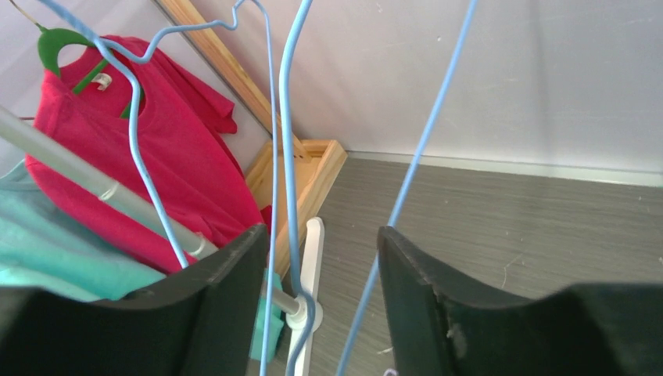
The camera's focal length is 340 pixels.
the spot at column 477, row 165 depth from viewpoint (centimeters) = 58
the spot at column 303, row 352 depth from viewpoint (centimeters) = 52
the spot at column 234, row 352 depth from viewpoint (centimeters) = 10
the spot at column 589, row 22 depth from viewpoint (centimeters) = 35
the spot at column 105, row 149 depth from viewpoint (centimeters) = 43
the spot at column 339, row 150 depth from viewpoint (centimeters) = 75
